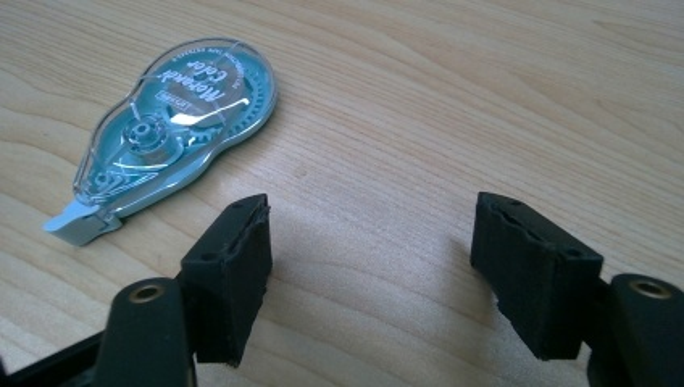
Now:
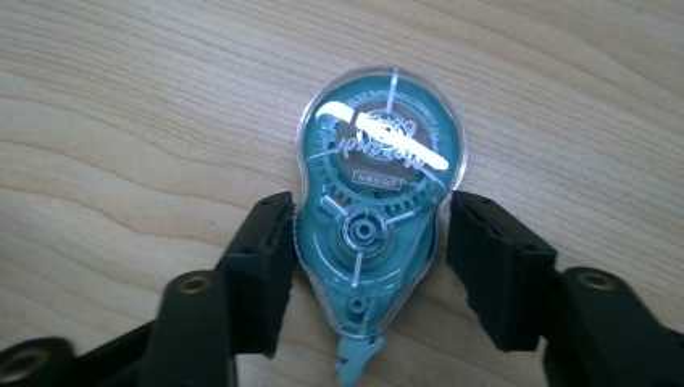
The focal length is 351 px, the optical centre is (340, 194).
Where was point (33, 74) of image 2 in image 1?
out of view
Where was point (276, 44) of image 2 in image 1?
[151, 29]
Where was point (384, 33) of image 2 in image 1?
[235, 26]
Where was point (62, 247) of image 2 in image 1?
out of view
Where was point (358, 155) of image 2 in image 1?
[172, 82]
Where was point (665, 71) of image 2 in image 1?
[451, 59]
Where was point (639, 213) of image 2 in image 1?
[407, 149]
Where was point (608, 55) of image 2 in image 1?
[408, 46]
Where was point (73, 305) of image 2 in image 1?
out of view
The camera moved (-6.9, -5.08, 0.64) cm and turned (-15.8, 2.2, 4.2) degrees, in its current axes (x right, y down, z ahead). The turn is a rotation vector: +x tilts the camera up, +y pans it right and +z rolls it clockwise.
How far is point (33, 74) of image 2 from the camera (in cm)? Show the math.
Same point in image 1: out of view, so can't triangulate
Depth by eye ≈ 12.4 cm
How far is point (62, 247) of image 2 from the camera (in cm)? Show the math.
Same point in image 1: out of view, so can't triangulate
Depth by eye ≈ 10.9 cm
